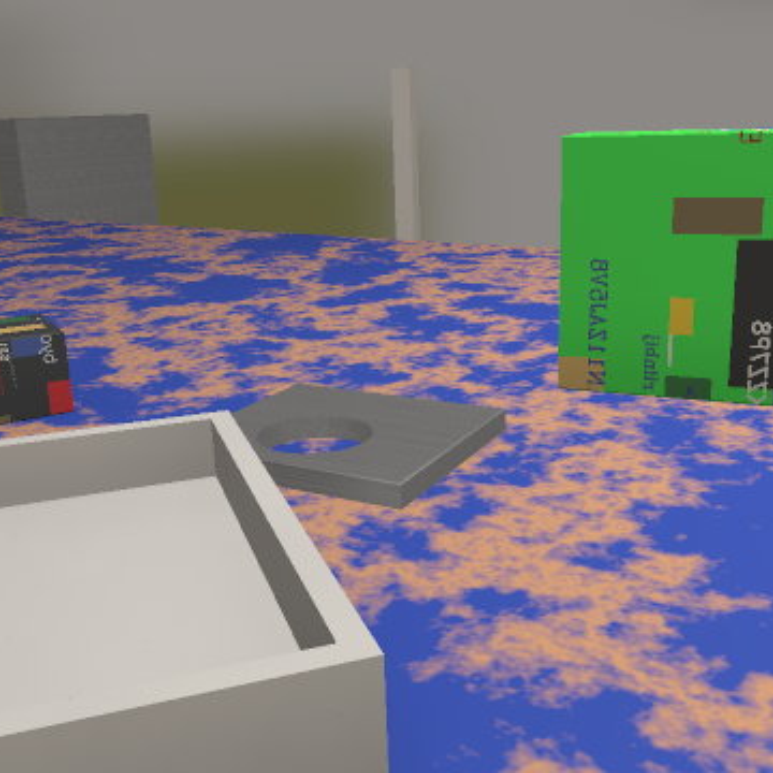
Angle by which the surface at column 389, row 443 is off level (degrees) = 0
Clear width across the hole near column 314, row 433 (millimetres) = 41
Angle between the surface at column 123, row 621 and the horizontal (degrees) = 0
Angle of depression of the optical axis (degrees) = 16
